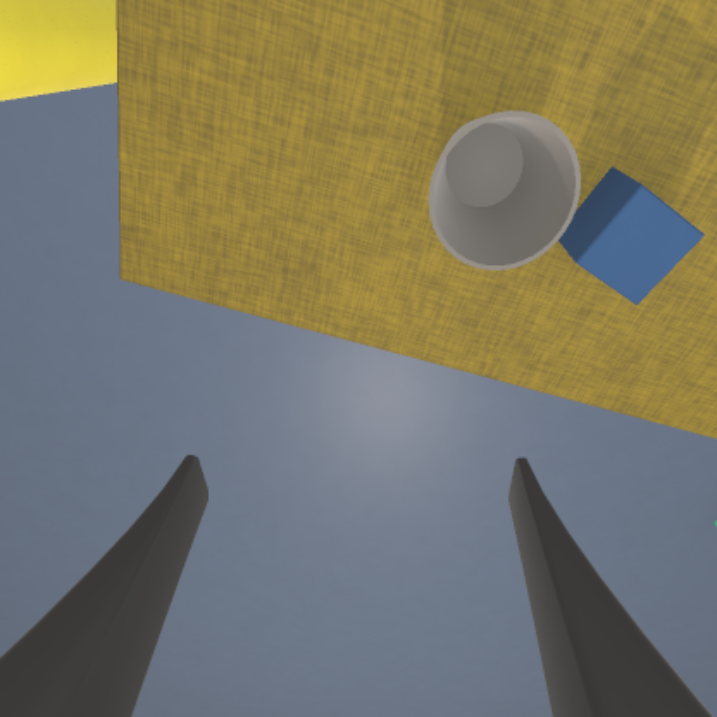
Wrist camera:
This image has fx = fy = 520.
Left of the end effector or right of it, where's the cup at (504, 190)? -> right
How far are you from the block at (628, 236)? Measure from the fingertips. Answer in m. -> approximately 0.306 m
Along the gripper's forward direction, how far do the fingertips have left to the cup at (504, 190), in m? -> approximately 0.313 m
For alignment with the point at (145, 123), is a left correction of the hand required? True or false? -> true
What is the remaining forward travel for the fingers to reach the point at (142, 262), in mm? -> approximately 316 mm
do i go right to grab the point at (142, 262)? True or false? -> false
